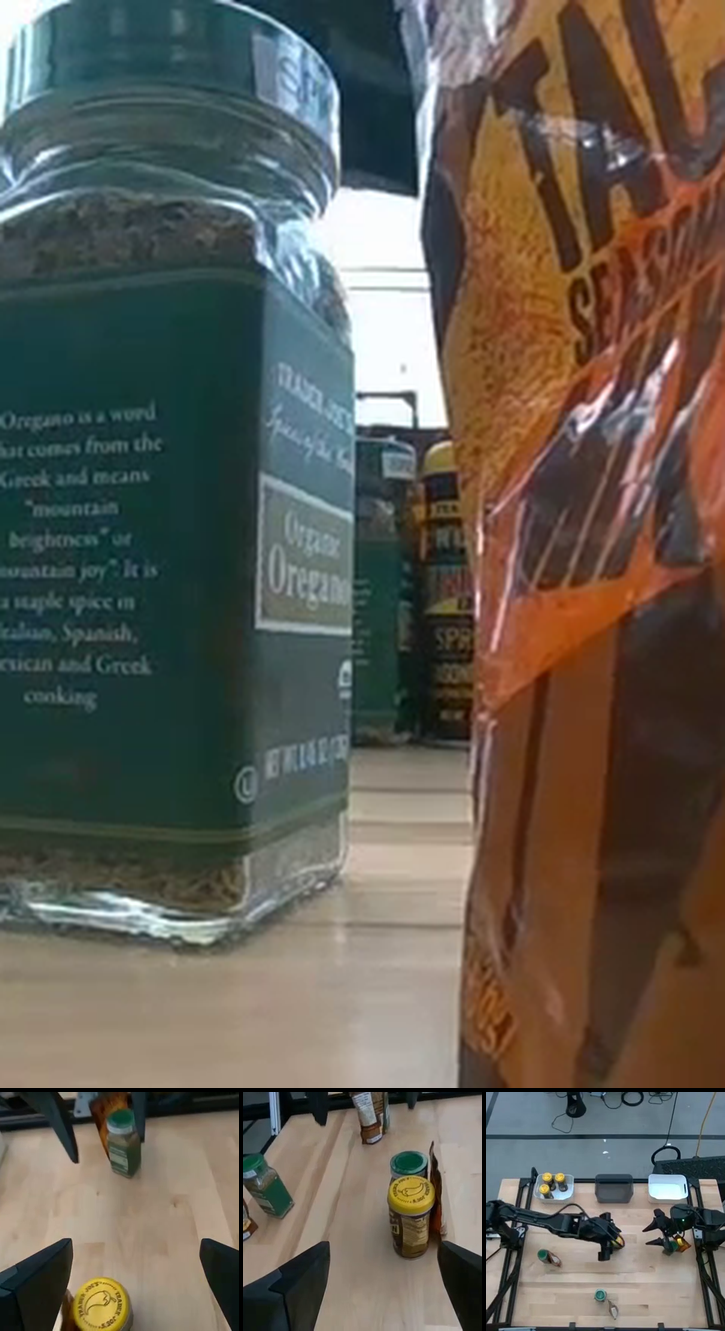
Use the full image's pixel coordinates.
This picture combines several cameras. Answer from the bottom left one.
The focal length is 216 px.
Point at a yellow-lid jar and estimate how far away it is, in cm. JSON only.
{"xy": [101, 1304], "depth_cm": 17.9}
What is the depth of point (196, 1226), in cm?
32.3
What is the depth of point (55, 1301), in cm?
8.5
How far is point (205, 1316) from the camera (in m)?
0.261
